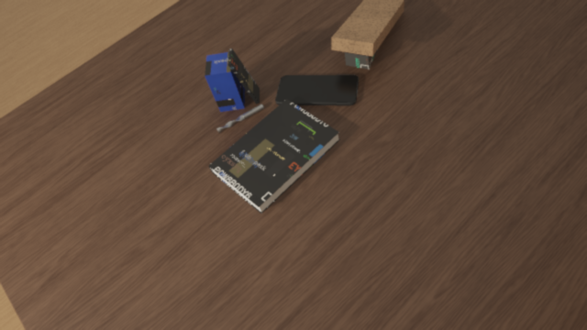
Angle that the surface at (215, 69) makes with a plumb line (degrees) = 89
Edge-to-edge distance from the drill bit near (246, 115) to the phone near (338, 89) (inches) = 1.0
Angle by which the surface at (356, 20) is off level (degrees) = 15
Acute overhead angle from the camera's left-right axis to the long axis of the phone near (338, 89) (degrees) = 10
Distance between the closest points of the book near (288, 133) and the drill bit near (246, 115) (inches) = 1.2
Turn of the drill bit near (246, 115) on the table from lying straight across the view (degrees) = 30
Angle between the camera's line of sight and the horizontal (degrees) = 53
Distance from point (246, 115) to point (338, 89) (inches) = 7.1
